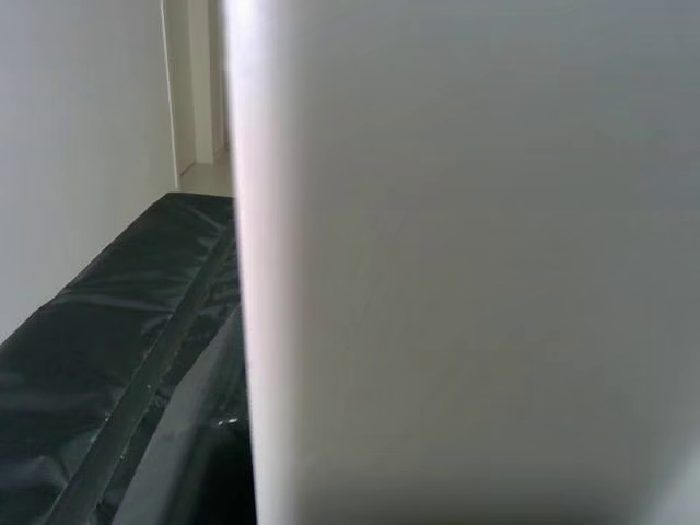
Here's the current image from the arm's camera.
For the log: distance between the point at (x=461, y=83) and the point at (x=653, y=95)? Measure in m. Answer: 0.018 m.
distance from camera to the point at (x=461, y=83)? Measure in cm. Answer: 3.9 cm.
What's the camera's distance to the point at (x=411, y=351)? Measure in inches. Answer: 2.1 in.
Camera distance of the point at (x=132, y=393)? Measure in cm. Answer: 25.9 cm.
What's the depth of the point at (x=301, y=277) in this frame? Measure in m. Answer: 0.049 m.
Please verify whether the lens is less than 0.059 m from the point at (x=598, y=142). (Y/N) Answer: Y.
